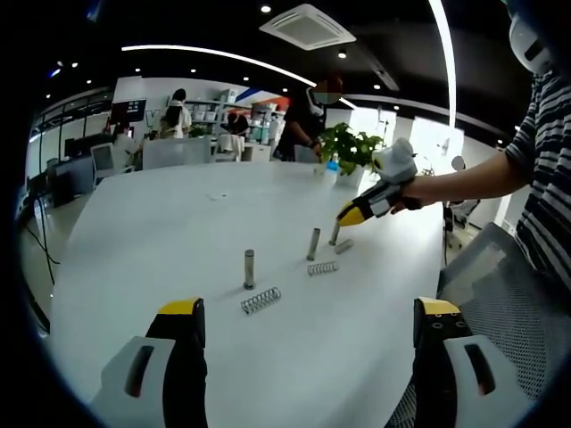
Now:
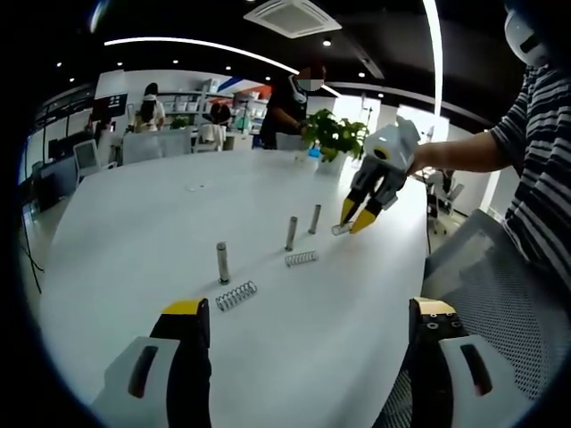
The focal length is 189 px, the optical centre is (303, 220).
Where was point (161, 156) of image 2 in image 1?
[181, 163]
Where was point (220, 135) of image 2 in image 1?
[239, 145]
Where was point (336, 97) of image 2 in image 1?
[353, 110]
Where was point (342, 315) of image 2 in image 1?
[361, 321]
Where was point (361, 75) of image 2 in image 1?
[377, 87]
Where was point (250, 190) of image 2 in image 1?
[271, 201]
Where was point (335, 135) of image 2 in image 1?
[353, 149]
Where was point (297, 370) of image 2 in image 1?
[317, 372]
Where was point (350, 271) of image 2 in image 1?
[368, 281]
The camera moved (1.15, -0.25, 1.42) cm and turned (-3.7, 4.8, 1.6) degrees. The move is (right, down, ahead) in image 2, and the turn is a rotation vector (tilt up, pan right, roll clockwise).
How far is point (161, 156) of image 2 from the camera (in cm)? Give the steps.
Match in image 1: (181, 163)
Lens distortion: too large to triangulate
Depth ≈ 82.1 cm
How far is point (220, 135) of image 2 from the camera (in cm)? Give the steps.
Match in image 1: (239, 145)
Lens distortion: too large to triangulate
Depth ≈ 245.4 cm
